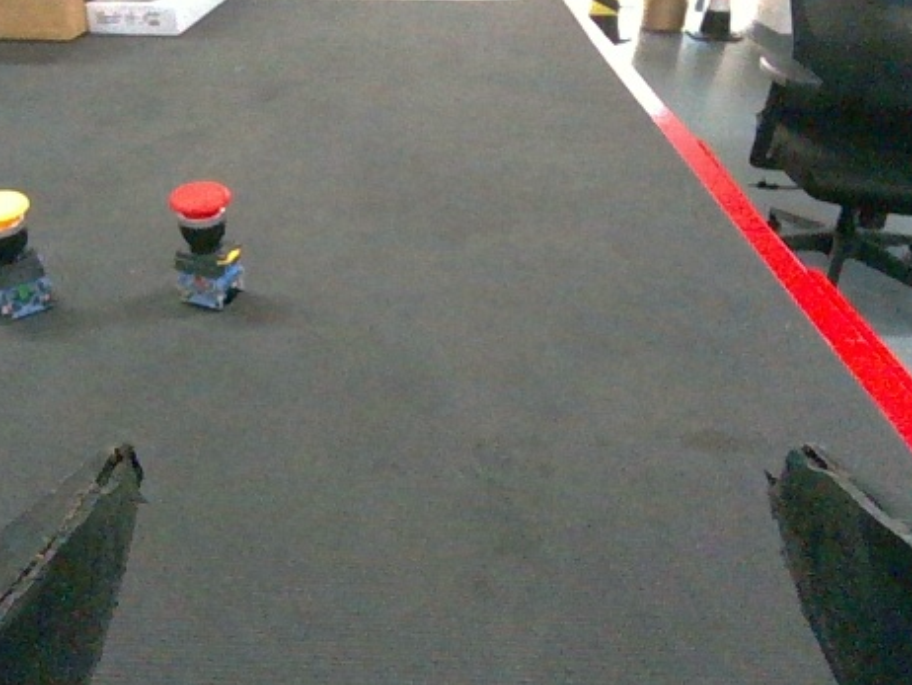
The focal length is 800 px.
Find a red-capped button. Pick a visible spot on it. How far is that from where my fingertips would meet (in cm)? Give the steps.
Where the fingertips would meet: pixel (451, 473), depth ~ 10.1 cm
Red-capped button: pixel (202, 200), depth ~ 49.8 cm
Ahead = object depth - fingertip depth = 49.8 - 10.1 = 39.7 cm
Right of the fingertips ~ -12.1 cm
Down from the fingertips ~ -8.2 cm
Straight-line distance = sqrt(ahead**2 + right**2 + down**2) = sqrt(39.7**2 + (-12.1)**2 + (-8.2)**2) = 42.3 cm
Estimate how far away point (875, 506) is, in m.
0.089
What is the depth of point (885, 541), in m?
0.083
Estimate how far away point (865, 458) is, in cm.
41.9
